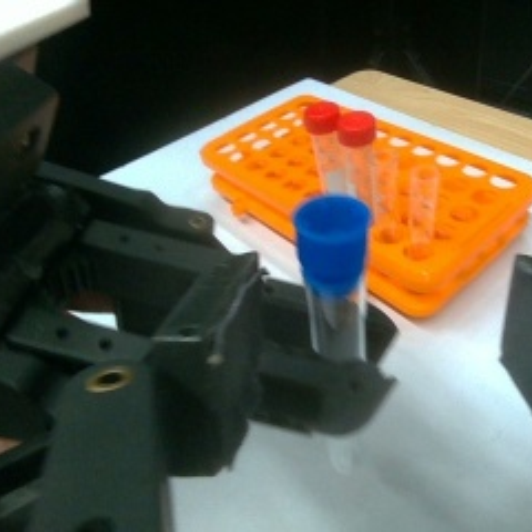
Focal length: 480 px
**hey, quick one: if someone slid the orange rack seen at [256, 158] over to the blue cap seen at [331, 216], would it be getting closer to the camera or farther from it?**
closer

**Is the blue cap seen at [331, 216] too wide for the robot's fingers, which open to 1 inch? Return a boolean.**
false

